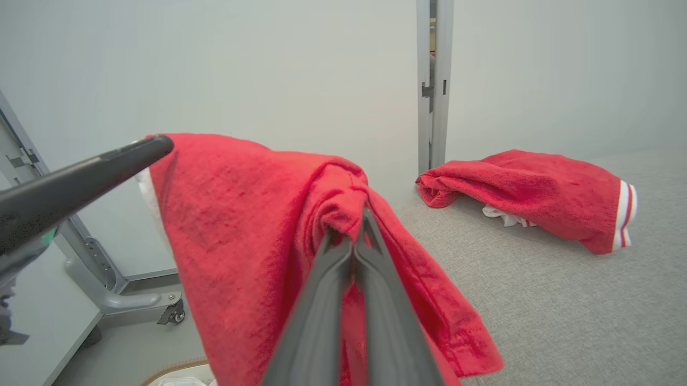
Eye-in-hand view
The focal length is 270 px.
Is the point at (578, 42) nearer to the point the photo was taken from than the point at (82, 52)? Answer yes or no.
no
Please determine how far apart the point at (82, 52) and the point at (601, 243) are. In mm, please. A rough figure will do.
923
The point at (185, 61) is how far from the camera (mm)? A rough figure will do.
564
